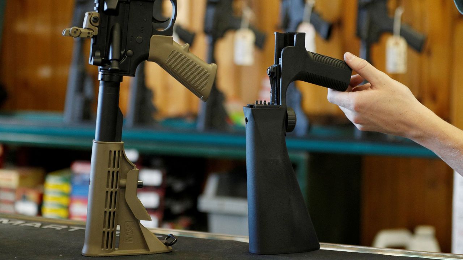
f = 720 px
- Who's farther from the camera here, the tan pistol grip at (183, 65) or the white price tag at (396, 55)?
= white price tag
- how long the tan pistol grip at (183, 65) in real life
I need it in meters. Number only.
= 0.110
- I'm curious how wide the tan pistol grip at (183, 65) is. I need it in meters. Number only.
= 0.042
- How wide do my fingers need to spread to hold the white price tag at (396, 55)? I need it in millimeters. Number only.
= 47
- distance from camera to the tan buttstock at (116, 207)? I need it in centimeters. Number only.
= 99.8
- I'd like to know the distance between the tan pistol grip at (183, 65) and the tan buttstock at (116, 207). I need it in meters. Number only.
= 0.222
